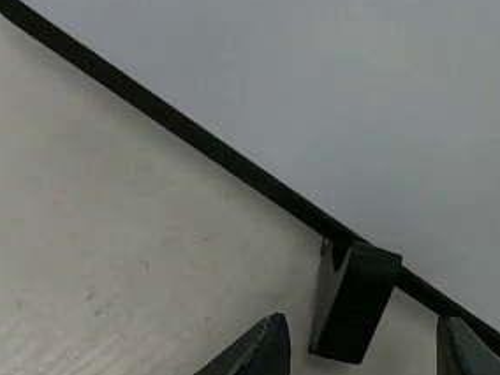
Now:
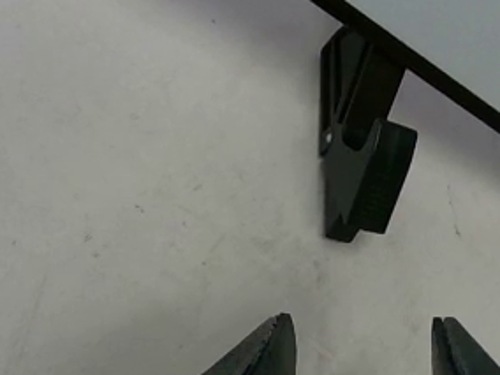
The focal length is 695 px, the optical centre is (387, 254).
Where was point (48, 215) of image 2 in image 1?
[53, 274]
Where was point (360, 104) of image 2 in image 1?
moved
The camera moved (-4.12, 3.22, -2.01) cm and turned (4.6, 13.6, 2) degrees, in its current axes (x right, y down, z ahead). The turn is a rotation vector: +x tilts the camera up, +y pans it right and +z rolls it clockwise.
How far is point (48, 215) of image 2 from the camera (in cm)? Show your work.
In image 1: (53, 274)
Lens distortion: small
Corrected for the turn = (53, 274) rotated by (-4.6, -13.6, -2) degrees = (-182, 355)
Shift in x = -182 - 48 = -230 px
Pixels from centre = -182 - 387 = -569 px
Depth = (focal length × move right - pixels from centre × move ahead) / shift = (695 × (-4.12) - (-569) × (-2.01)) / (-230) = (-2863.4 - 1143.69) / (-230) = -4007.09 / (-230) = 17.4 cm
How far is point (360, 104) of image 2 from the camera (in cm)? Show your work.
In image 1: it moved, so can't triangulate
Depth ≈ 20.0 cm
